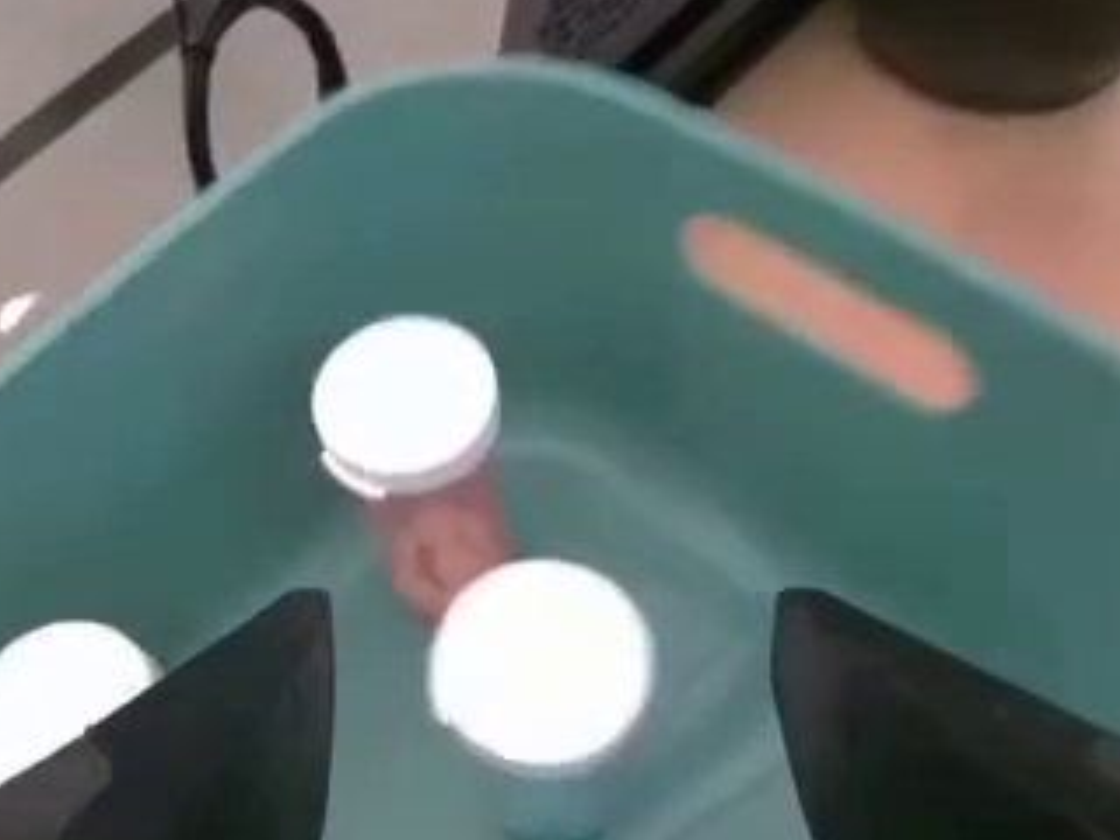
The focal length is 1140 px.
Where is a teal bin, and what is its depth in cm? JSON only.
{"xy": [1013, 495], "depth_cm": 15.4}
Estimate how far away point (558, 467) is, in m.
0.221
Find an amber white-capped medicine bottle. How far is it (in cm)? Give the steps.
Position in the image: (404, 404)
Edges: (330, 472), (491, 462)
Size in the image = √((491 - 330)² + (472 - 462)²) = 161 px
Physical size ≈ 2.3 cm
Distance from the camera = focal length · physical size / size in the image = 1140 · 2.3 / 161 = 16.3 cm
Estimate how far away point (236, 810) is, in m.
0.075
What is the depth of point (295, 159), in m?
0.163
